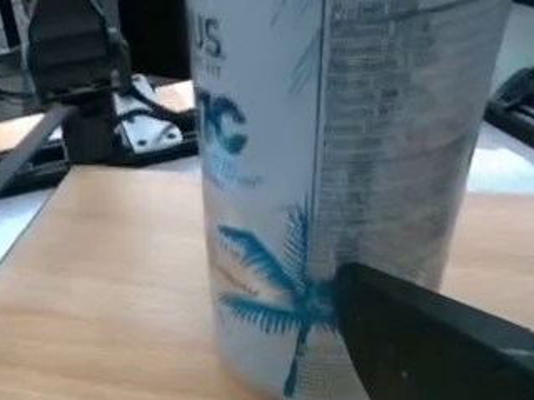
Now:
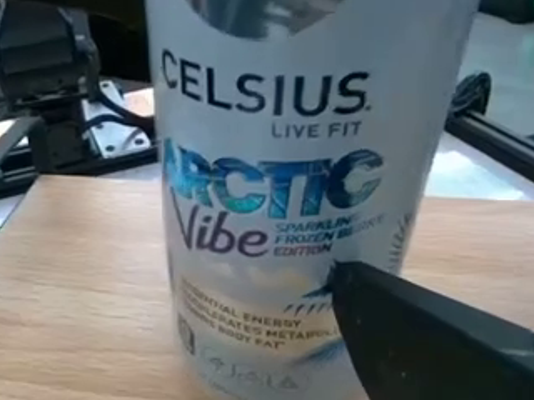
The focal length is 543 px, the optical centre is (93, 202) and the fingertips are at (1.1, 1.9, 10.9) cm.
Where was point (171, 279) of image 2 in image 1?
[209, 274]
